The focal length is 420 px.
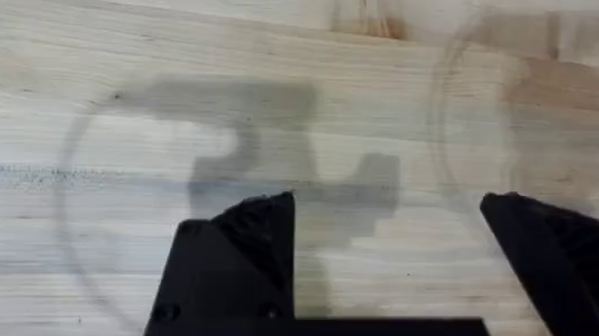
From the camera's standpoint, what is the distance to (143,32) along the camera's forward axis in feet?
1.130

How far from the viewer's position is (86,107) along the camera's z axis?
0.342 m

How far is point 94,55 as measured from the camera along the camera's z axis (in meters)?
0.339

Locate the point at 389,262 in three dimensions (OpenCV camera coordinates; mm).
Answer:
(89, 94, 412)

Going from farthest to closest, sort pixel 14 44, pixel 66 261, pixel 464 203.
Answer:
pixel 464 203 > pixel 66 261 > pixel 14 44

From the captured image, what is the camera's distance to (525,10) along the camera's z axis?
1.341ft

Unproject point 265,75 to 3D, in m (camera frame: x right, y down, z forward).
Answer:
(-0.030, -0.082, 0.368)

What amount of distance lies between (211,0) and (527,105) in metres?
0.321

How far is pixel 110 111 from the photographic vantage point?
0.346m

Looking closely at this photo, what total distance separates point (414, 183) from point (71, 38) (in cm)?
32.8

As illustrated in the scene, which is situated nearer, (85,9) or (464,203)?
(85,9)

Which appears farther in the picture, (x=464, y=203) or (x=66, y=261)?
(x=464, y=203)

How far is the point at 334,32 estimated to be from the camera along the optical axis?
37.5 centimetres

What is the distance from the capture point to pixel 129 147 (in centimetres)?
35.2

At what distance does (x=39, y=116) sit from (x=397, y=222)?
330 millimetres

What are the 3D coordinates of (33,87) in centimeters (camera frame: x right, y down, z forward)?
(-21.4, -6.5, 33.3)

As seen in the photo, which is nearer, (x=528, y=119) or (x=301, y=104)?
(x=301, y=104)

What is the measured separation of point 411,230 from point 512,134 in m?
0.142

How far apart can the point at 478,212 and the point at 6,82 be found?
1.447 feet

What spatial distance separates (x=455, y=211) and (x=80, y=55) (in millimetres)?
371

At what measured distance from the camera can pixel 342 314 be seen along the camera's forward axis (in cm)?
41.0

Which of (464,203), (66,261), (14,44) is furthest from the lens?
(464,203)

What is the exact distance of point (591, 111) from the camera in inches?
17.17
